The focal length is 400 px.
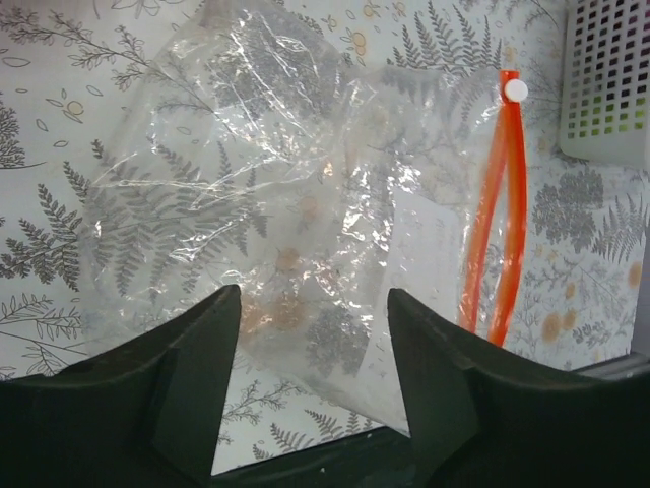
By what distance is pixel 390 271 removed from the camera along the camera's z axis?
8.44 inches

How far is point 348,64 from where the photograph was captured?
30.0 centimetres

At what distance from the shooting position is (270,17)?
0.27 meters

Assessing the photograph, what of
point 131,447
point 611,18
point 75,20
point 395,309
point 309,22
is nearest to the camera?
point 131,447

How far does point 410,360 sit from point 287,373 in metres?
0.21

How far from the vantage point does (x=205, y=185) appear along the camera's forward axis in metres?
0.26

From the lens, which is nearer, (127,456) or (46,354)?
(127,456)

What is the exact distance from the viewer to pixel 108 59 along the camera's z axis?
222 millimetres

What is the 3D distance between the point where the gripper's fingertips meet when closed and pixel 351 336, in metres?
0.08

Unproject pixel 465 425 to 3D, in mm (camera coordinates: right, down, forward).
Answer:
(27, 32, 72)

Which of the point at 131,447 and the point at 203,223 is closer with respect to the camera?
the point at 131,447

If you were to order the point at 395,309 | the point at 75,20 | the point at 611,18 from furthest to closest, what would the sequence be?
the point at 611,18 → the point at 75,20 → the point at 395,309

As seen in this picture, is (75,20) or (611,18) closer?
(75,20)

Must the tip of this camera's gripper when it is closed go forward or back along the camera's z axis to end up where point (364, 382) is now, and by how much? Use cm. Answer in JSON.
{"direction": "forward", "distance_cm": 7.1}

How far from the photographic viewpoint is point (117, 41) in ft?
0.73

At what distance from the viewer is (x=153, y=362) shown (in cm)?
7.8

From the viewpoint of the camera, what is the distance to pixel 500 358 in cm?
8.2

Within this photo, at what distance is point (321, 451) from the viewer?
33.1cm

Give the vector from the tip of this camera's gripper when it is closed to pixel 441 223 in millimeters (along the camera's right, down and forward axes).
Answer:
(73, -32, 79)

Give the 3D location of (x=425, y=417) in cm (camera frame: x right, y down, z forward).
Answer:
(2.7, 4.2, 9.7)

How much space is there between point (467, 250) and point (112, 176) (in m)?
0.21

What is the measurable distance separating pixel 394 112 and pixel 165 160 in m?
0.19

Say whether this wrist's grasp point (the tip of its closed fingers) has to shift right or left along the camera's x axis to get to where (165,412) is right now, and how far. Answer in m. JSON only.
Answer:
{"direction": "left", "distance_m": 0.028}

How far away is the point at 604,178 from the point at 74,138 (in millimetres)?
585

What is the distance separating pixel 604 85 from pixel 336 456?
0.43 metres

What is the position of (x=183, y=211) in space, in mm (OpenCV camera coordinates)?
(-85, -23, 253)

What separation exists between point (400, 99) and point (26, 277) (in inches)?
11.42
